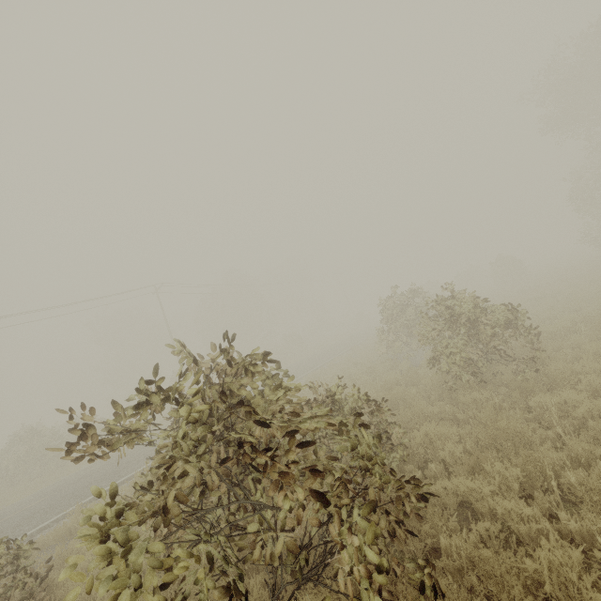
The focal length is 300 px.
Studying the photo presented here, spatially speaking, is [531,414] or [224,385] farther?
[531,414]

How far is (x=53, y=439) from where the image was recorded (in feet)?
63.3

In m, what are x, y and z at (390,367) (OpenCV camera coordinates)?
(4.22, 3.16, 14.14)

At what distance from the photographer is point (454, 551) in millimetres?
3697

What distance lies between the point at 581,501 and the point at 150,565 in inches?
210

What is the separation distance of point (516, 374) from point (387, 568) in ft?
24.6

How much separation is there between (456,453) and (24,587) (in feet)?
25.0

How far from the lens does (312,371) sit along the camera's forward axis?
22078 mm

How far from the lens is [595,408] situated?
5.29 meters

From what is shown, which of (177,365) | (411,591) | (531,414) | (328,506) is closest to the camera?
(328,506)

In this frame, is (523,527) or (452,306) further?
(452,306)

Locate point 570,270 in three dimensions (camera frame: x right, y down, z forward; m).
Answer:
(22.59, -2.47, 25.14)

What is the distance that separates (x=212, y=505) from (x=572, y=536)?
496 centimetres

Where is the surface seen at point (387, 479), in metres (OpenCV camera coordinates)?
(0.98, 2.01, 3.38)

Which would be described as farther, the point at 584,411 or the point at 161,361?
the point at 161,361

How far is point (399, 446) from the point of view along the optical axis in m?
5.84

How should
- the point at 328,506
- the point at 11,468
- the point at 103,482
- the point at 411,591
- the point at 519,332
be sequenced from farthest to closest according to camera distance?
the point at 11,468
the point at 103,482
the point at 519,332
the point at 411,591
the point at 328,506
